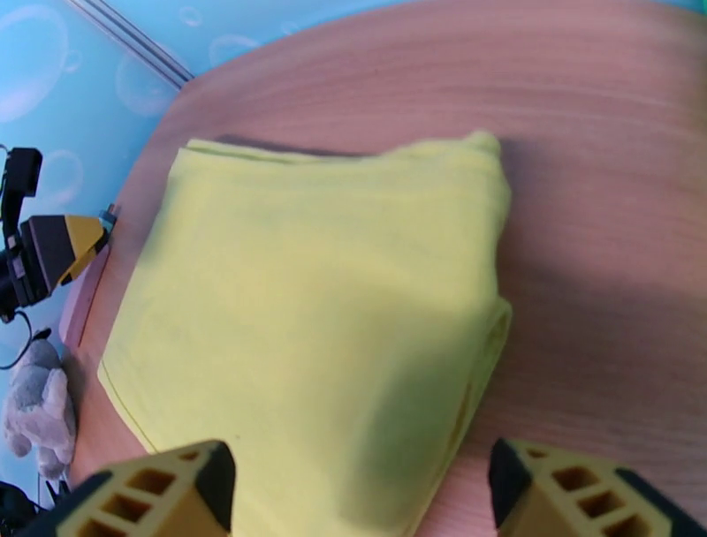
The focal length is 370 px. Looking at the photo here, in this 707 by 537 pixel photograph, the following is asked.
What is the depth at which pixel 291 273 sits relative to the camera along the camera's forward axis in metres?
0.209

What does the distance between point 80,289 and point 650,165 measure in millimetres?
617

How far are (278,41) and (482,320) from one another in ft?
1.504

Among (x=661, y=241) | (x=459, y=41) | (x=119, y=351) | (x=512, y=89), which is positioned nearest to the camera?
(x=661, y=241)

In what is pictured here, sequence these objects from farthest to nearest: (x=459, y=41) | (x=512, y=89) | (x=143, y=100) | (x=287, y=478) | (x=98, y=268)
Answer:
(x=143, y=100), (x=98, y=268), (x=459, y=41), (x=512, y=89), (x=287, y=478)

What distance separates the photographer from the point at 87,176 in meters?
0.522

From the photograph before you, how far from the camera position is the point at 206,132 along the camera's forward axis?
0.395m

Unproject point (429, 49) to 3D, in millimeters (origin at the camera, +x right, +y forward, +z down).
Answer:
(51, 249, -179)

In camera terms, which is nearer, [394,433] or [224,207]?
[394,433]

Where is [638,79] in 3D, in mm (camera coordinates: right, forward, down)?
(169, 151, -122)

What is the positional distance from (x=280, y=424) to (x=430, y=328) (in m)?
0.094

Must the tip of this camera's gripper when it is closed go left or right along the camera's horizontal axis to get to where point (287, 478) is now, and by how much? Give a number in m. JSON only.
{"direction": "left", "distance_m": 0.041}

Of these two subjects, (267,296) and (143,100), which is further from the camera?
(143,100)

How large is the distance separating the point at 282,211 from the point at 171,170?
203 millimetres

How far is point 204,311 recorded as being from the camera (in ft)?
0.800

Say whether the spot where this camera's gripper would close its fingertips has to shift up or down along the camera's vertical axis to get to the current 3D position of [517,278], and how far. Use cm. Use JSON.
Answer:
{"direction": "up", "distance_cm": 4.8}

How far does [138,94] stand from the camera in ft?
1.841

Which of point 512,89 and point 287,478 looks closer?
point 287,478

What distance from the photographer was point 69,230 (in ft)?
0.695

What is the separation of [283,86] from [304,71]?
0.027 metres

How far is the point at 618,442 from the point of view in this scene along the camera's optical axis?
109 millimetres

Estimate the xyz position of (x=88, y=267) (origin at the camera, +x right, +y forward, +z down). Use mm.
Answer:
(-395, 418, -14)

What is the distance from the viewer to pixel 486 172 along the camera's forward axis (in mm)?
150

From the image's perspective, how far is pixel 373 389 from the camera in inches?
6.22

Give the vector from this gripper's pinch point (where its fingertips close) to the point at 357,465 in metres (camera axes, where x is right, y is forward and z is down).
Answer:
(-0.005, 0.054, 0.031)

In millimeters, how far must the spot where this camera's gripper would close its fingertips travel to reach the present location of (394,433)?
55

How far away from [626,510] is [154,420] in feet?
0.974
